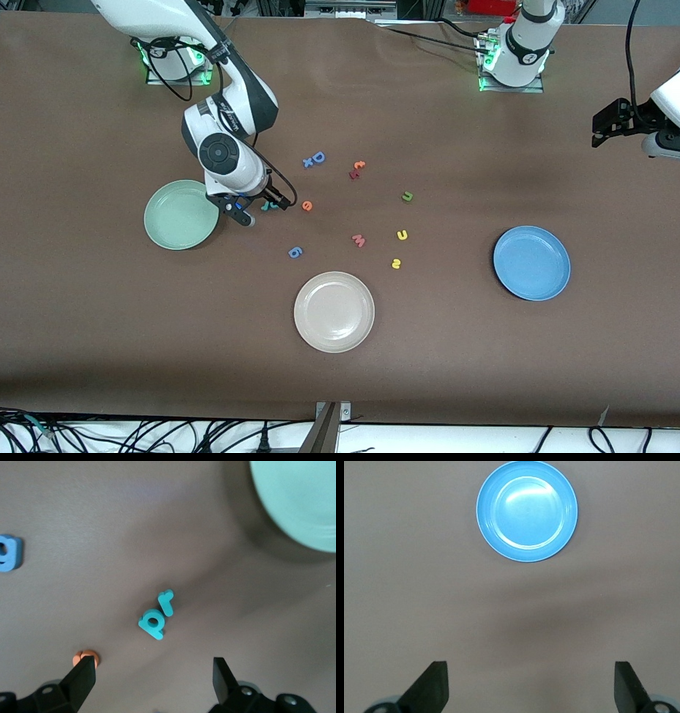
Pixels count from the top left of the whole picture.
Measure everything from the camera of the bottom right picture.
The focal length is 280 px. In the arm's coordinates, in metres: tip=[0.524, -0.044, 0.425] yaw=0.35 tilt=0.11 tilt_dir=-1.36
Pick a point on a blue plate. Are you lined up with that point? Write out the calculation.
Blue plate: at (526, 510)
Going straight down, the gripper lands at: (547, 551)
Gap right in the image ≈ -0.042 m
Gap up in the image ≈ 0.081 m
Image right, in the arm's axes = (cos(yaw), sin(yaw)) = (cos(0.35), sin(0.35)) = (0.939, 0.343)
Image up, in the arm's axes = (-sin(yaw), cos(yaw)) = (-0.343, 0.939)
Move = gap right · image right + gap up · image up = -0.042 · (0.939, 0.343) + 0.081 · (-0.343, 0.939) = (-0.067, 0.062) m
New position = tip + move = (0.524, -0.044) + (-0.067, 0.062) = (0.457, 0.018) m
Length of the move = √((-0.067)² + 0.062²) = 0.091 m
Lined up (within 0.02 m)? 0.091 ≥ 0.02, so no
